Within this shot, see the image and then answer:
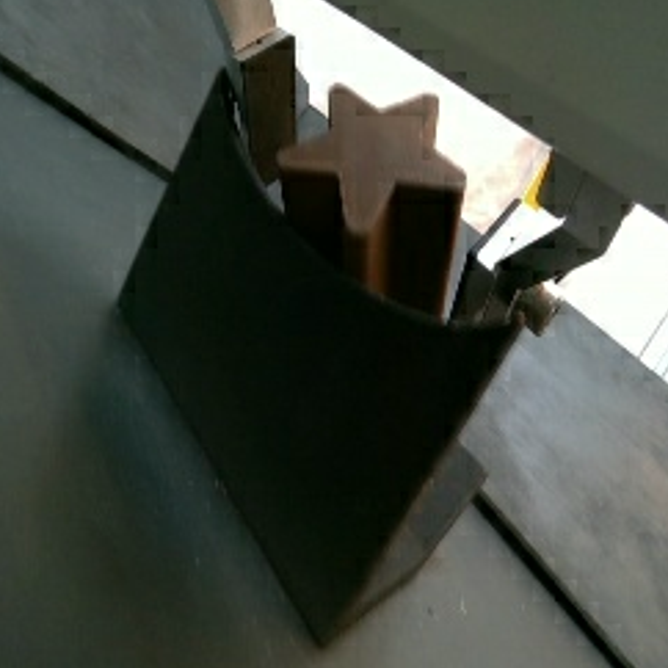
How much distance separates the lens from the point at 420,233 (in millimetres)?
123

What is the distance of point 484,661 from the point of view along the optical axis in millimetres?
153

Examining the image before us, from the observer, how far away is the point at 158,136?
372mm

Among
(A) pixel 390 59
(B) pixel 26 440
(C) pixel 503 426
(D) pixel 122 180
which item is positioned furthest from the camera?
(A) pixel 390 59

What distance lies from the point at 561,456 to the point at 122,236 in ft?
1.027

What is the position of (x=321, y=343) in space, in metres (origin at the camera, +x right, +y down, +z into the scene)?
(-0.003, 0.002, 0.115)

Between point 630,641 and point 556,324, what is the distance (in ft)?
0.662

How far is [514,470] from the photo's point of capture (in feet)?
1.025

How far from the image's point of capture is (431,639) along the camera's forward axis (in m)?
0.140

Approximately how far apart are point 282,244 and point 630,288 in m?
0.483

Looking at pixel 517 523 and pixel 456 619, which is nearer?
pixel 456 619

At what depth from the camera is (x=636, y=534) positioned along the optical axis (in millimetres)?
293

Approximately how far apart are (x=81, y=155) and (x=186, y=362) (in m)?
0.191

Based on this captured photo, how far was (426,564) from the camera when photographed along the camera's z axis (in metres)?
0.179

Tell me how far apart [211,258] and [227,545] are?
6.8cm

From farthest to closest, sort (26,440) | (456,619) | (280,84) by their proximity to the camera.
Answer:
(456,619) → (280,84) → (26,440)

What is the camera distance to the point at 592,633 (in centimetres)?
26.1

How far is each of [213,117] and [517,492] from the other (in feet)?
0.885

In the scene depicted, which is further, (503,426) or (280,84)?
(503,426)

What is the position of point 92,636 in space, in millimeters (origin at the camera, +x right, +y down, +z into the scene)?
(-40, 38, 70)

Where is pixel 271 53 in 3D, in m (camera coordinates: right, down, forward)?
(-0.019, -0.065, 0.133)

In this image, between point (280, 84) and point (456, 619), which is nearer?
point (280, 84)

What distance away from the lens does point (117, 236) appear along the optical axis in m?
0.209
